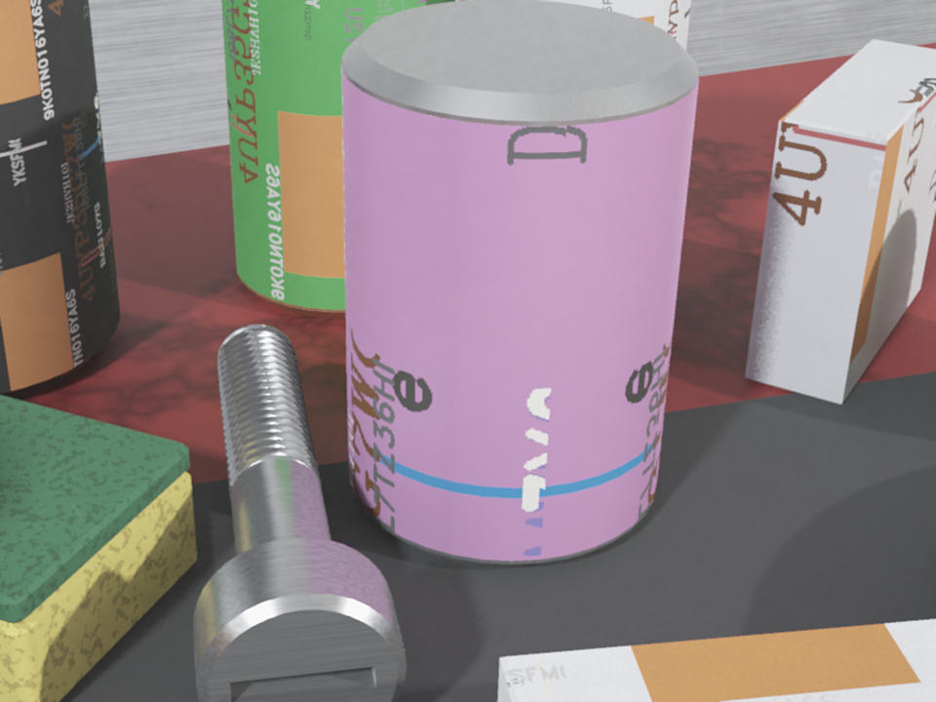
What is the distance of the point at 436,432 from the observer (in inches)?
12.07

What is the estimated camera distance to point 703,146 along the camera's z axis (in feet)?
1.848

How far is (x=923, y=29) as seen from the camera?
0.947m

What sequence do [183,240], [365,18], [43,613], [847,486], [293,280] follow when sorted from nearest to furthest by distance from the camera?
[43,613] < [847,486] < [365,18] < [293,280] < [183,240]

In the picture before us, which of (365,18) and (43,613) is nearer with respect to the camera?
(43,613)

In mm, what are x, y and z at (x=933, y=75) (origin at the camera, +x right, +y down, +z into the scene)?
(128, -76, 399)

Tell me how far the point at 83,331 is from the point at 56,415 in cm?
7.4

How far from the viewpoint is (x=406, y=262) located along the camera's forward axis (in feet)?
0.958

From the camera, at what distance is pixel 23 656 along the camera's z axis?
0.878 ft

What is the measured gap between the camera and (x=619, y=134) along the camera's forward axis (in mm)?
276

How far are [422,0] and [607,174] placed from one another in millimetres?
133

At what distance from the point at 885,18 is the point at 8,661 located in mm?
795

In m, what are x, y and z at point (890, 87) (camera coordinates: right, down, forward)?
(0.113, -0.071, 0.389)

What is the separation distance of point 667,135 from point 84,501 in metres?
0.136

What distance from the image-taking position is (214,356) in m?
0.407

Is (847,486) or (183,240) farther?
(183,240)

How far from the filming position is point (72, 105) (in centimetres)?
36.3
